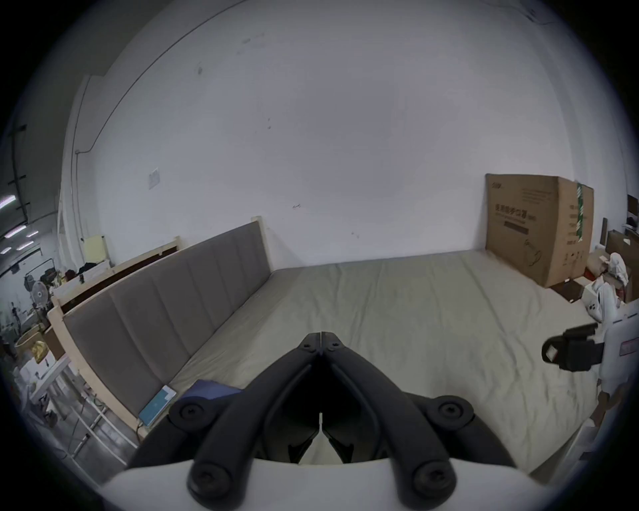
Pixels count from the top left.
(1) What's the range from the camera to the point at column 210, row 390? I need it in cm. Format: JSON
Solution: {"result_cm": 38.5}
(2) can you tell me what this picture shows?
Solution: a robot gripper faces a bed with a grey padded headboard and a light greenish sheet, with a cardboard box on the far corner next to a white wall.
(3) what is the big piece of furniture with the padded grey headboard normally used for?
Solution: sleeping or resting
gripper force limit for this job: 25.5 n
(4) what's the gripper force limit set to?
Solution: the gripper force limit is 25.5 n.
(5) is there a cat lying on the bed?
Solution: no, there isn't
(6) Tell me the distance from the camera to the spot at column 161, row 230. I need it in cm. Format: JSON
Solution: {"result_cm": 143.2}
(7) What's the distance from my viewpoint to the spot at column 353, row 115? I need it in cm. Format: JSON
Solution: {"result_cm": 89.5}
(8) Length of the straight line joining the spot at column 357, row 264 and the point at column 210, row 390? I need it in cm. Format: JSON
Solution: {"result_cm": 96.0}
